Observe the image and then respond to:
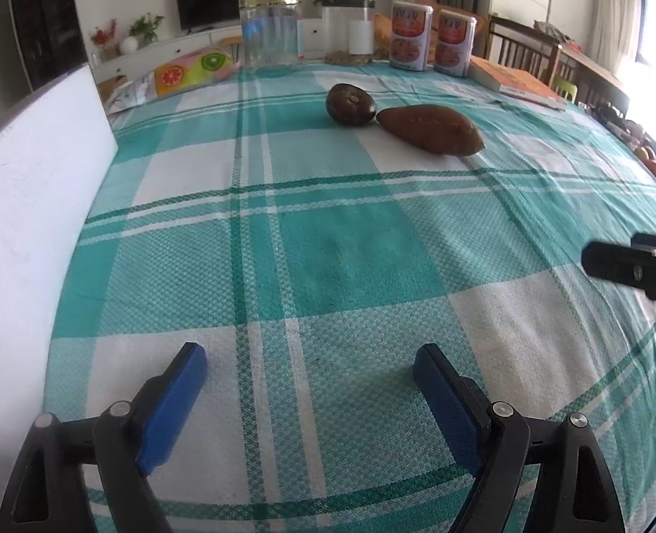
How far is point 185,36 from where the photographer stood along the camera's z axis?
67.93 inches

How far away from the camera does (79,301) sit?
0.12m

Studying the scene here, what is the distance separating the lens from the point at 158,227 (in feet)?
0.52

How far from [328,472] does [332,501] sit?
12 millimetres

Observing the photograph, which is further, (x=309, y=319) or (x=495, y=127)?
(x=495, y=127)

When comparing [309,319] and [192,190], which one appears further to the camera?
[192,190]

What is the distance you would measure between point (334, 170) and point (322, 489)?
0.595 ft

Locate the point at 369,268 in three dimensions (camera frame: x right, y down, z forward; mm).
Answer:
(20, 1, 144)

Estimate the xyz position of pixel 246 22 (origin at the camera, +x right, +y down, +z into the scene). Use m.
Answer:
(-0.106, -0.340, 0.299)

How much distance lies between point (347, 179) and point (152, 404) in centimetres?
16.7

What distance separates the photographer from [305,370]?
0.370 ft

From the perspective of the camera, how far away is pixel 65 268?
134mm

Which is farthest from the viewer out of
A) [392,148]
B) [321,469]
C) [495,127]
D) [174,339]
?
[495,127]

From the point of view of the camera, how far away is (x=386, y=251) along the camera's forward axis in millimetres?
151

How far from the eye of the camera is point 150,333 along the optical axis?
0.12 m

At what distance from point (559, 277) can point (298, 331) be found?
6.25 inches

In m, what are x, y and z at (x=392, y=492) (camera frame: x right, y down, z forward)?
(0.025, 0.082, 0.084)

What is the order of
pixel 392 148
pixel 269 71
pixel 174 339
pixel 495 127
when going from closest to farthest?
pixel 174 339, pixel 392 148, pixel 495 127, pixel 269 71

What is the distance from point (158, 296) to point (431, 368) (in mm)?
126

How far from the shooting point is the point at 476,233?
163 mm

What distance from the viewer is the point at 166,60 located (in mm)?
1808

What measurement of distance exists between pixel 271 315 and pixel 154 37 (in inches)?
115.37

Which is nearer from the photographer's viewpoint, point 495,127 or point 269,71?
point 495,127
